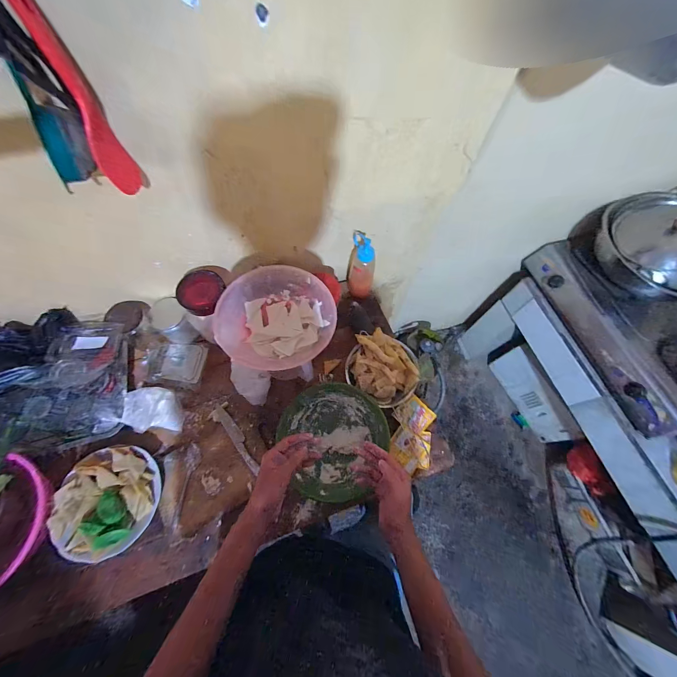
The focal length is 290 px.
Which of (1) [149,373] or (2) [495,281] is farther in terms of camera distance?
(2) [495,281]

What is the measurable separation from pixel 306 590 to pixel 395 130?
87.4 centimetres

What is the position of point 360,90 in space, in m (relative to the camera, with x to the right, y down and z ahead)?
(0.036, -0.392, 0.451)

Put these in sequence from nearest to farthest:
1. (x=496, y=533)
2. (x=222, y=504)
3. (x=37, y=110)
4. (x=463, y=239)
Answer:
1. (x=37, y=110)
2. (x=222, y=504)
3. (x=496, y=533)
4. (x=463, y=239)

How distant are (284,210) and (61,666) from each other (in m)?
0.904

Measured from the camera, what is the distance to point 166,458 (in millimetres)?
624

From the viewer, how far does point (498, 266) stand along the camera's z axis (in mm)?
1404

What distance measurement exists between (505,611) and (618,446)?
823 mm

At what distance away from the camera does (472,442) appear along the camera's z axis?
1.400m

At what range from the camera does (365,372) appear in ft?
2.176

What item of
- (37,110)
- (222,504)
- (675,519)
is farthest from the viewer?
(675,519)

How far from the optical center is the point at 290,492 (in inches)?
24.91

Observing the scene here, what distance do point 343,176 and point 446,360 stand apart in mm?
1166

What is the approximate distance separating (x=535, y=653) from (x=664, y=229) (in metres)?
1.563

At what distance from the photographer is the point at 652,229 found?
85.7cm

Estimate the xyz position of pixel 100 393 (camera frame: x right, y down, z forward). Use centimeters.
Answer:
(-53.9, 12.3, 64.5)

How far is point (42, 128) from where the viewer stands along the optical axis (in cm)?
32.3

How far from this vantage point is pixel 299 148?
518mm

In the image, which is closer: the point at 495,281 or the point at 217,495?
the point at 217,495

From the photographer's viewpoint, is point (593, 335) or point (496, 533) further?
point (496, 533)

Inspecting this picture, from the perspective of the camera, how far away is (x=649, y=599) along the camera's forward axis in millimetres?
1049

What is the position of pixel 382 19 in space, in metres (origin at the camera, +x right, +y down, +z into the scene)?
(0.059, -0.427, 0.382)

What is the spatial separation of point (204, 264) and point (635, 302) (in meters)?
1.235
